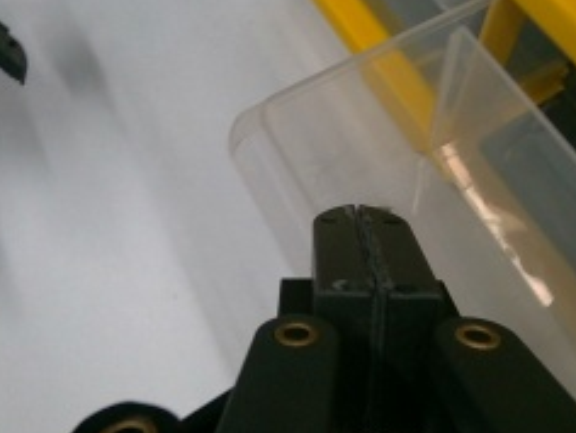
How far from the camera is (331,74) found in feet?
0.499

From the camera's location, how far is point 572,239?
173mm

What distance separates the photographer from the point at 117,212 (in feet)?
0.858

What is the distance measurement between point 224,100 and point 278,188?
0.491ft

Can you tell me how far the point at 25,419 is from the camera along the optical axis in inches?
9.01

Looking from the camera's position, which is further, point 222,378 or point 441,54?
point 222,378

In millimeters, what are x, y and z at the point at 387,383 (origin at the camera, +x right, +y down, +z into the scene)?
(15, 25, 78)

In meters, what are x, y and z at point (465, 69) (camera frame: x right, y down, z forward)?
(0.058, -0.048, 0.168)

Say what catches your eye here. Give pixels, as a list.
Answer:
- clear plastic drawer [569,283]

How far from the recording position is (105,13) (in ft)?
1.025

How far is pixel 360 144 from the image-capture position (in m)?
0.262

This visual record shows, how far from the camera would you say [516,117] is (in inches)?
6.17

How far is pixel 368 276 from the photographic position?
82 mm

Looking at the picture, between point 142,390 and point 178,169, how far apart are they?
0.348 feet

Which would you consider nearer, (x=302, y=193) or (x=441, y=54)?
(x=302, y=193)

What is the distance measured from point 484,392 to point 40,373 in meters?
0.224

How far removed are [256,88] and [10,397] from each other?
186 millimetres
